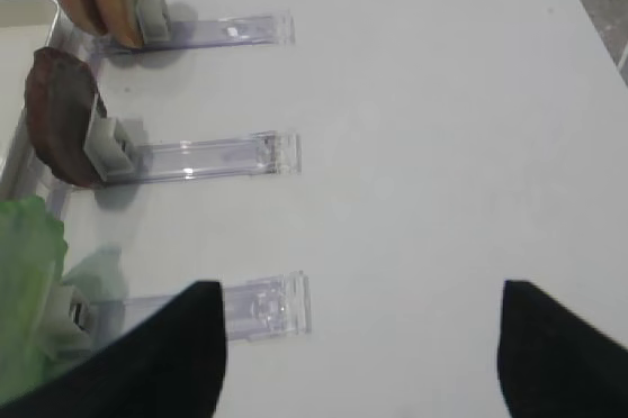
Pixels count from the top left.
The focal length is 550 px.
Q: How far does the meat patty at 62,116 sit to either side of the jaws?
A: Left 182 millimetres
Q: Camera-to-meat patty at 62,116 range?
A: 338 millimetres
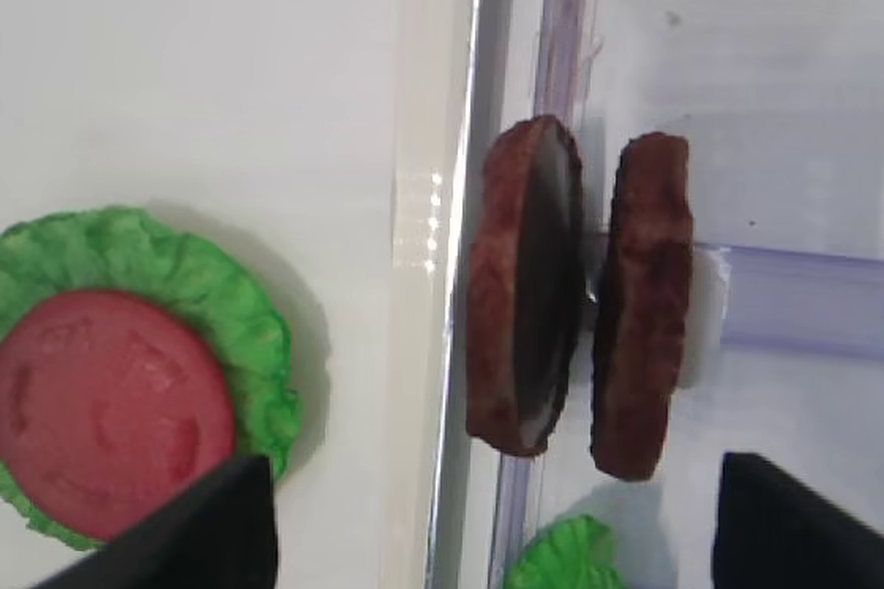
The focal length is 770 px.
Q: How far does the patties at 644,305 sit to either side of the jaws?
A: Right 33 millimetres
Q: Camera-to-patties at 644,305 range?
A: 167 millimetres
